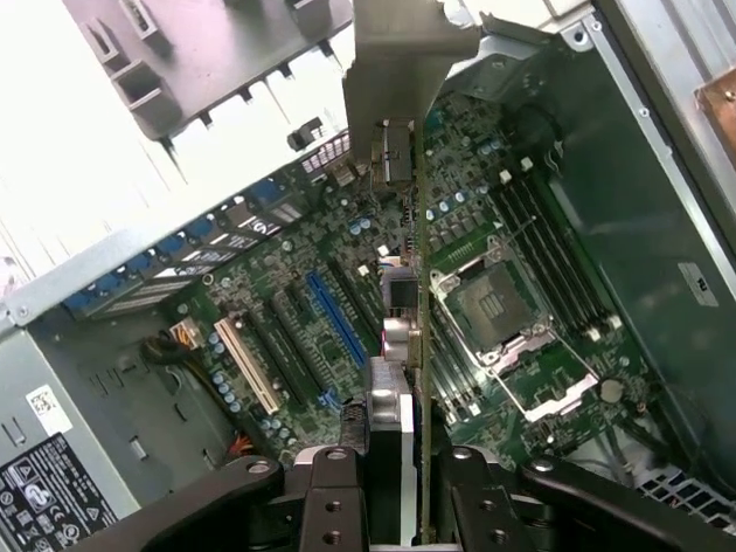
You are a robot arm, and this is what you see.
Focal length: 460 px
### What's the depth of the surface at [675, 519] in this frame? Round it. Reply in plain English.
The range from the camera to the surface at [675, 519] is 8 cm.

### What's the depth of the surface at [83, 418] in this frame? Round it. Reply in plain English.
The range from the camera to the surface at [83, 418] is 23 cm.

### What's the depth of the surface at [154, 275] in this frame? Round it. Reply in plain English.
The range from the camera to the surface at [154, 275] is 28 cm.

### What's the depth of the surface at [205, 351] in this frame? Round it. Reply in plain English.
The range from the camera to the surface at [205, 351] is 38 cm.

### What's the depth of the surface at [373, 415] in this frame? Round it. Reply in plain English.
The range from the camera to the surface at [373, 415] is 12 cm.

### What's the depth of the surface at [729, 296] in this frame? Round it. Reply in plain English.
The range from the camera to the surface at [729, 296] is 24 cm.

